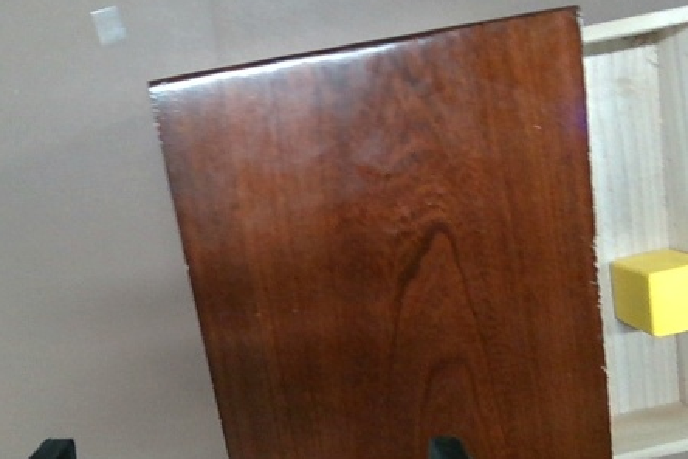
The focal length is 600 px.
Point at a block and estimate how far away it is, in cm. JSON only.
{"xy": [665, 293], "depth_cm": 42.8}
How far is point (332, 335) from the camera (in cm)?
38.1
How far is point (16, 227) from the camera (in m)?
0.57
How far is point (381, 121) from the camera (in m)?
0.36
